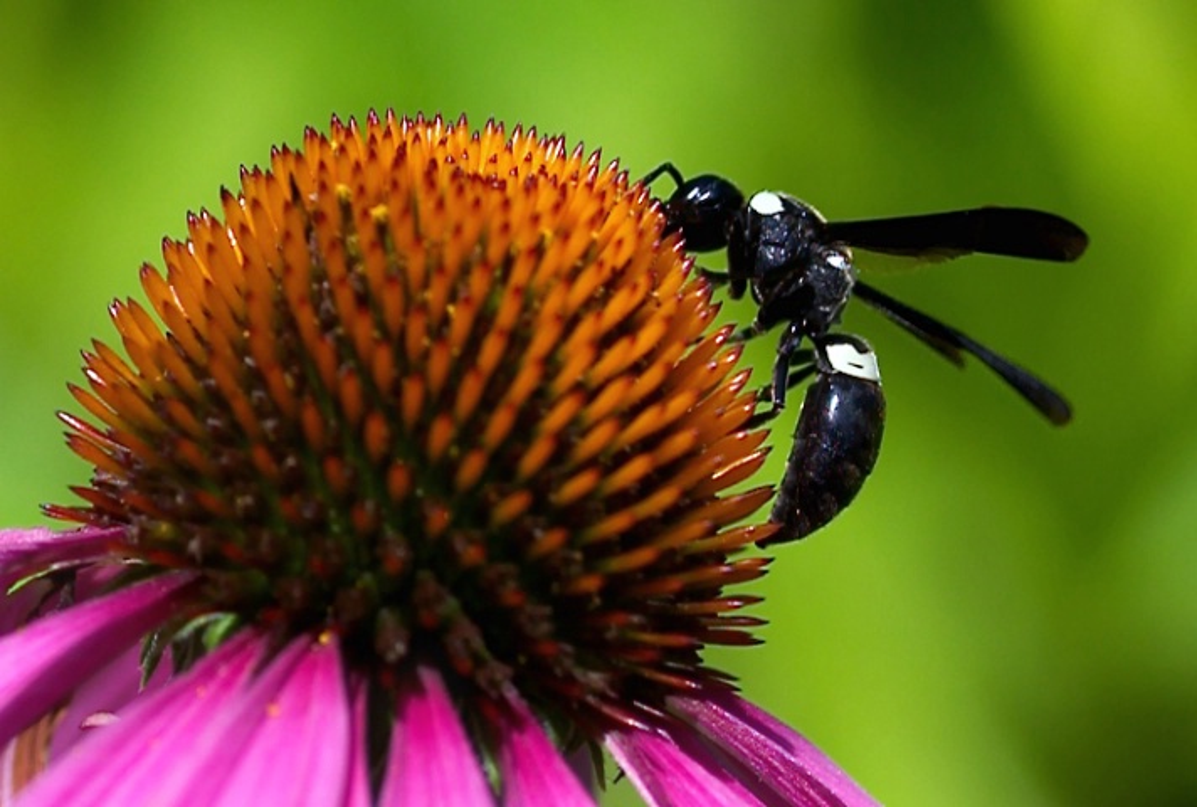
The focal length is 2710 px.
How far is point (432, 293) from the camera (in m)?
0.100
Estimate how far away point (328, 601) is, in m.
0.094
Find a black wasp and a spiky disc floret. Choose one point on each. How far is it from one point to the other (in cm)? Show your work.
Black wasp: pixel (819, 298), depth ~ 12.2 cm
Spiky disc floret: pixel (436, 417), depth ~ 9.8 cm
Gap across the image ~ 1.7 cm
Depth gap = 12.2 - 9.8 = 2.4 cm
Total distance = sqrt(gap across the image**2 + depth gap**2) = sqrt(1.7**2 + 2.4**2) = 2.9 cm
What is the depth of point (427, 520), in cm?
9.5
